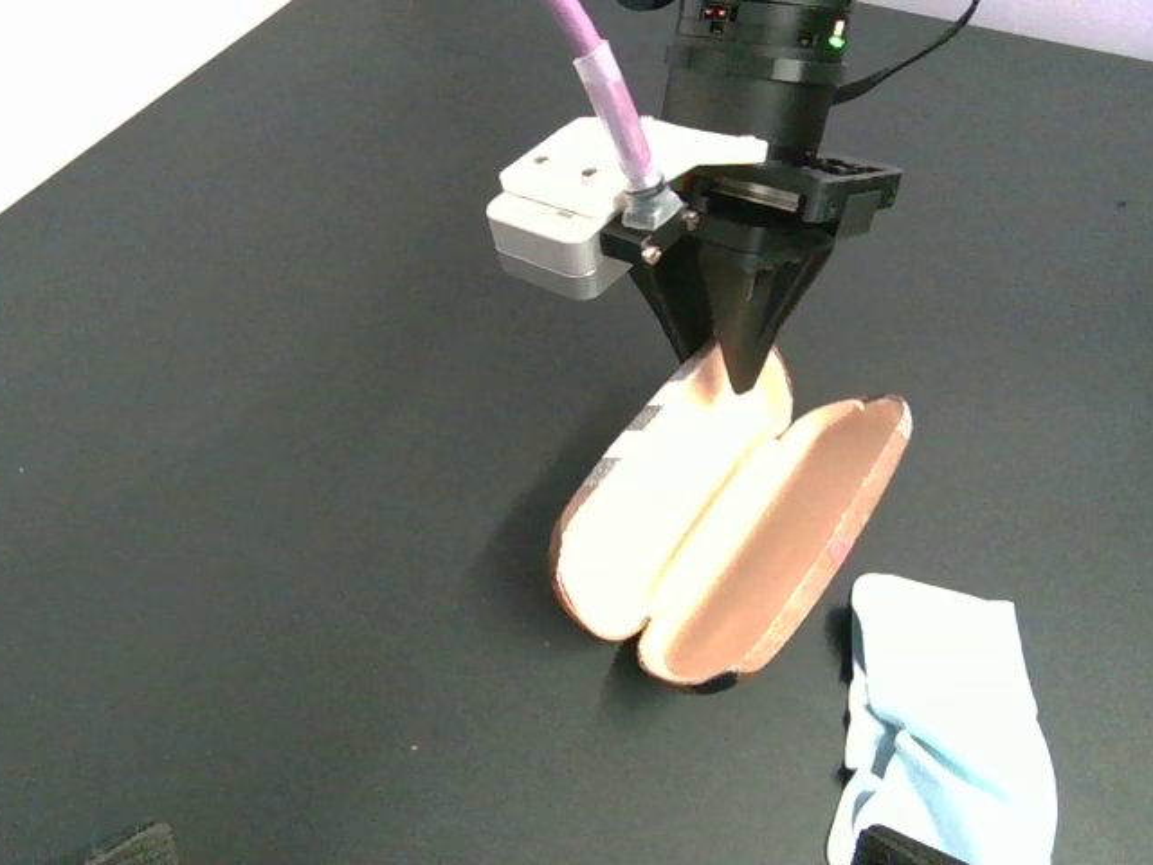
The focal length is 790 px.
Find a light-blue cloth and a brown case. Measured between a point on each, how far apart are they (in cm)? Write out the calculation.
Light-blue cloth: pixel (944, 757), depth ≈ 27.1 cm
Brown case: pixel (717, 512), depth ≈ 33.1 cm
Difference across the image ≈ 10.2 cm
Depth difference = 33.1 - 27.1 = 6.0 cm
Total distance = √(difference across the image² + depth difference²) = √(10.2² + 6.0²) = 11.8 cm
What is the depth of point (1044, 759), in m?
0.268
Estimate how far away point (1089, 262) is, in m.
0.441
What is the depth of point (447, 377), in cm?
39.6
